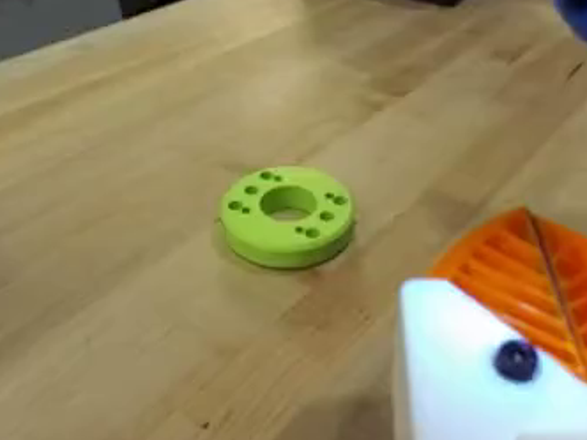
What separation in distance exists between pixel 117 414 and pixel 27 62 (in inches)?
16.45

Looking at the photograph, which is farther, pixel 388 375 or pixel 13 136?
pixel 13 136

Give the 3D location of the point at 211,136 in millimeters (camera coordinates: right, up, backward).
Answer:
(-65, 68, -533)

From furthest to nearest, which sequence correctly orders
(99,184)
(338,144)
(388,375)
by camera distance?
(338,144) > (99,184) > (388,375)

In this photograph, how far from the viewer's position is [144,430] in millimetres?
325

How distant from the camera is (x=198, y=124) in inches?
21.58

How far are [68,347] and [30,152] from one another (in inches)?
8.03

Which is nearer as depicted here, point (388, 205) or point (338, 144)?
point (388, 205)

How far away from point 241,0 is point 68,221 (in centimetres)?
41.7

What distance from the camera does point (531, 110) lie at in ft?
1.883

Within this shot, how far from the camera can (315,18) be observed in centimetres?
72.9

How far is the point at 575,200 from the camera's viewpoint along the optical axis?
1.537 ft

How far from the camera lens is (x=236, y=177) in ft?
1.606

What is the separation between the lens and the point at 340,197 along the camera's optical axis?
1.433 feet

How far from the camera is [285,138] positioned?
0.532 meters

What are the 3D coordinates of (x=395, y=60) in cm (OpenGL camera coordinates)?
(10.5, 16.4, -65.2)

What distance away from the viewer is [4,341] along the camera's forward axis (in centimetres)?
37.1

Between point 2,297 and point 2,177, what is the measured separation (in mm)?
126

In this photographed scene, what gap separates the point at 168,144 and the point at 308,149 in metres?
0.110

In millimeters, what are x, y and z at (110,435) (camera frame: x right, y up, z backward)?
(-87, -103, -324)

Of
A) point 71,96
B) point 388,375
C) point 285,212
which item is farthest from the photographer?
point 71,96

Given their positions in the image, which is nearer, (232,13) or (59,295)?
(59,295)

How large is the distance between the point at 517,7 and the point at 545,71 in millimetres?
180
